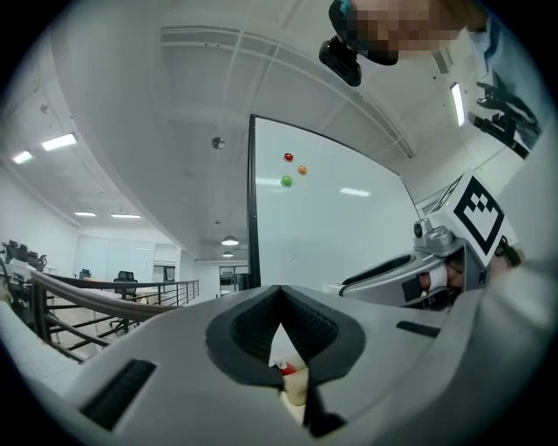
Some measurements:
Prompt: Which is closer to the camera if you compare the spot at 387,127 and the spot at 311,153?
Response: spot at 311,153

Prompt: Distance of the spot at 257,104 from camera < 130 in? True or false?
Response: true

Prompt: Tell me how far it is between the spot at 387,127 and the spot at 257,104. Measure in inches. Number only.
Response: 102.9

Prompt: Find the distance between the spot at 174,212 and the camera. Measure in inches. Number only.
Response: 99.4

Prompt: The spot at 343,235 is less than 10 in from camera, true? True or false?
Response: false

